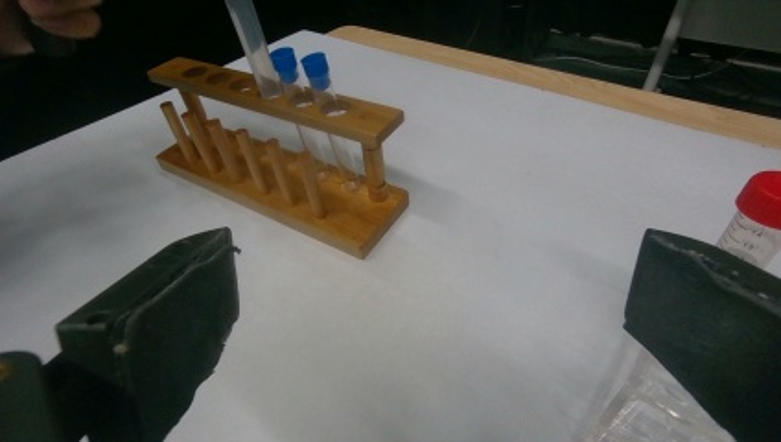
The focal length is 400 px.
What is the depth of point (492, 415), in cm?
20.8
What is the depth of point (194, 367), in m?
0.069
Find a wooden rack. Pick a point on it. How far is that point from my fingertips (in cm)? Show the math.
Where the fingertips would meet: at (421, 251), depth ≈ 11.2 cm
Wooden rack: at (264, 183), depth ≈ 32.2 cm
Forward = object depth - fingertip depth = 32.2 - 11.2 = 21.0 cm
Right of the fingertips ≈ -11.0 cm
Down from the fingertips ≈ -3.9 cm
Total distance = √(forward² + right² + down²) = √(21.0² + (-11.0)² + (-3.9)²) = 24.0 cm
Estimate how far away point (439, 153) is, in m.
0.375
